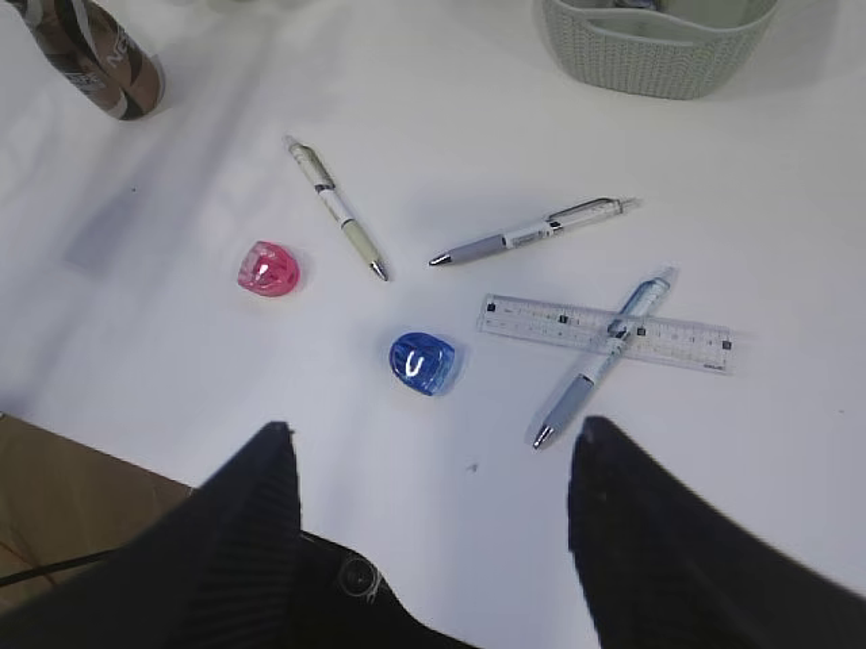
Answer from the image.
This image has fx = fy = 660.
Query: Tap the beige pen near (305, 156) on its left side, camera view. Does the beige pen near (305, 156) end up closer or farther, relative to the grey pen near (597, 210)?
(1) farther
(2) closer
Result: 2
Query: Filling the blank in 'the beige pen near (305, 156) is to the ___ of the grey pen near (597, 210)', which word makes it false, left or right?
(1) left
(2) right
Result: 2
